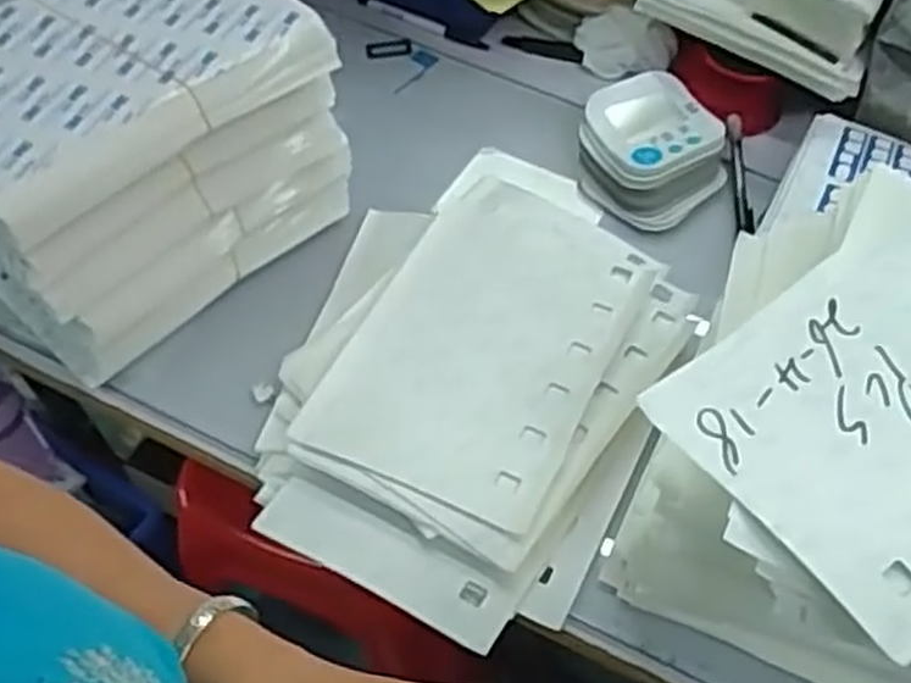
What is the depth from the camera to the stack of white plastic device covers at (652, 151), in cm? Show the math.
Edge pixels: (651, 71), (651, 233)
Actual size parallel to the image plane ≈ 13.2 cm
Size in pixels = 233 − 71 = 162 px
Focal length ≈ 960 px
Depth = focal length × actual size ÷ size in pixels = 960 × 13.2 ÷ 162 = 78.2 cm
